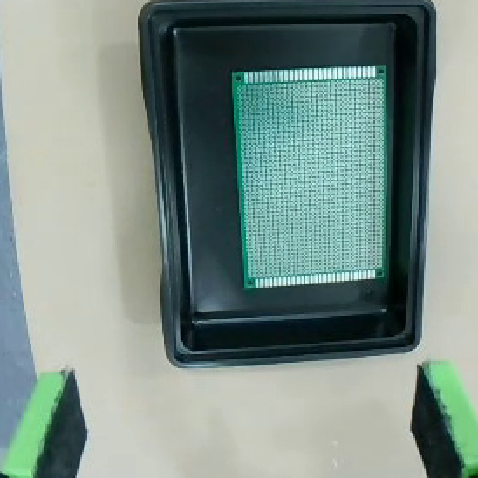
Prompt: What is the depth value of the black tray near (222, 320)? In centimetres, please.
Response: ~34.7 cm

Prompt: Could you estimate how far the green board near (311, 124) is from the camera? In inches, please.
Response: ~12.6 in

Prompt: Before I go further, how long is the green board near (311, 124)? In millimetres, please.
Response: ~118 mm

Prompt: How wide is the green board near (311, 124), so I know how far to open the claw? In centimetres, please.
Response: ~7.9 cm

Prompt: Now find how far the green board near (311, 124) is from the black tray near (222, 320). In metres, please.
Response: ~0.119 m

